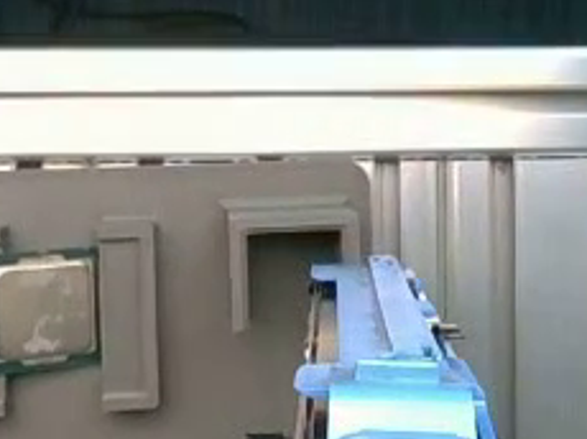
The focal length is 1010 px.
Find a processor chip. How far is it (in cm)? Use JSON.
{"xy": [42, 292], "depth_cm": 31.6}
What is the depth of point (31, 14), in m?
1.134
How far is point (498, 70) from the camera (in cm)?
34.8
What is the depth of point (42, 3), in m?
1.135
